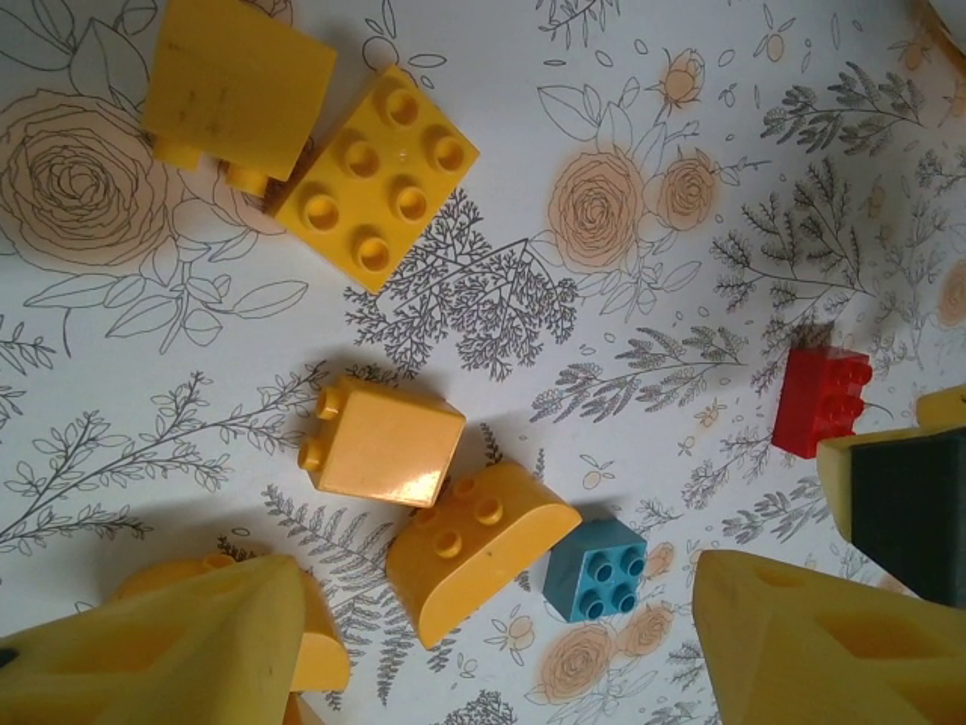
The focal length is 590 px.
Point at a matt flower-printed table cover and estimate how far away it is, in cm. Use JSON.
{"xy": [713, 182], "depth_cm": 22.3}
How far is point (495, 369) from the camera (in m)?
0.20
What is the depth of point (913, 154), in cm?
27.6
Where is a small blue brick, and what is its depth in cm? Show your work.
Location: (595, 570)
Opposite edges: (585, 620), (605, 519)
Size in pixels = √((605 - 585)² + (620 - 519)²) = 103 px
Actual size ≈ 4.0 cm
Distance = focal length × actual size / size in pixels = 590 × 4.0 / 103 = 22.9 cm
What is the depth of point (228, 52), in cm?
11.6
